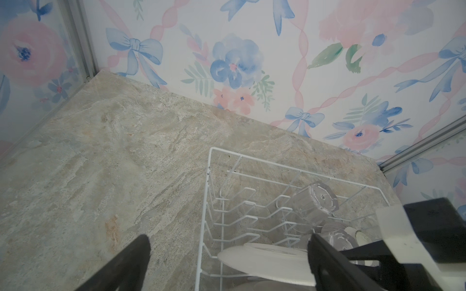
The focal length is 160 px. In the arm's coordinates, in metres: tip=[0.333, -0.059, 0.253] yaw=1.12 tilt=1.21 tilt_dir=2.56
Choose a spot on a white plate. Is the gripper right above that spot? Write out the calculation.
White plate: at (275, 263)
Going straight down, the gripper lands at: (178, 282)
Offset right in the image ≈ 0.098 m
Offset up in the image ≈ 0.009 m
Image right, in the arm's axes = (cos(yaw), sin(yaw)) = (cos(1.12), sin(1.12)) = (0.436, 0.900)
Image up, in the arm's axes = (-sin(yaw), cos(yaw)) = (-0.900, 0.436)
Move = offset right * image right + offset up * image up = 0.098 * (0.436, 0.900) + 0.009 * (-0.900, 0.436) = (0.035, 0.092) m
New position = tip + move = (0.333, -0.059) + (0.035, 0.092) = (0.368, 0.033) m
Distance to move = sqrt(0.035^2 + 0.092^2) = 0.098 m
Lined up (within 0.02 m)? 0.098 >= 0.02, so no
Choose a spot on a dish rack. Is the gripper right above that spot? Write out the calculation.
Dish rack: at (251, 185)
Going straight down, the gripper lands at: (178, 282)
Offset right in the image ≈ 0.150 m
Offset up in the image ≈ 0.191 m
Image right, in the arm's axes = (cos(yaw), sin(yaw)) = (cos(1.12), sin(1.12)) = (0.436, 0.900)
Image up, in the arm's axes = (-sin(yaw), cos(yaw)) = (-0.900, 0.436)
Move = offset right * image right + offset up * image up = 0.150 * (0.436, 0.900) + 0.191 * (-0.900, 0.436) = (-0.106, 0.218) m
New position = tip + move = (0.333, -0.059) + (-0.106, 0.218) = (0.227, 0.159) m
Distance to move = sqrt((-0.106)^2 + 0.218^2) = 0.242 m
Lined up (within 0.02 m)? 0.242 >= 0.02, so no
